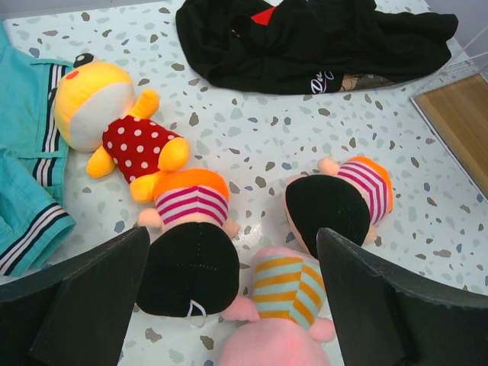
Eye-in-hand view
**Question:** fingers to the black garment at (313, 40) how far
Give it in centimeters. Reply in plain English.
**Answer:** The Euclidean distance from the gripper fingertips to the black garment at (313, 40) is 44.9 centimeters.

